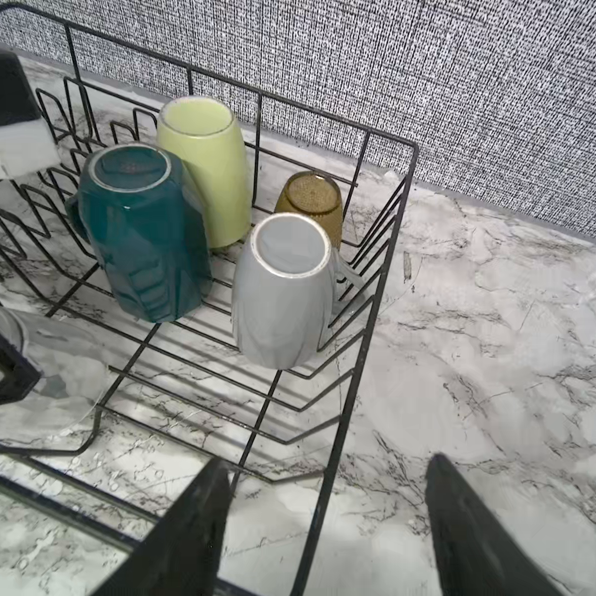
Would a person carrying the grey-white mug @ (291, 265) over to the pale green cup @ (198, 131) have to move it toward the right or the left side of the photo?
Answer: left
What lateral direction in this image must the dish rack @ (30, 241) travel to become aligned with the gripper?
Answer: right
To bring the pale green cup @ (198, 131) over to the dish rack @ (30, 241), does the robot need to move it down or up in the image?
Answer: down
Picture-wise, does getting the pale green cup @ (198, 131) to the grey-white mug @ (291, 265) require moving it down or up?
Answer: down
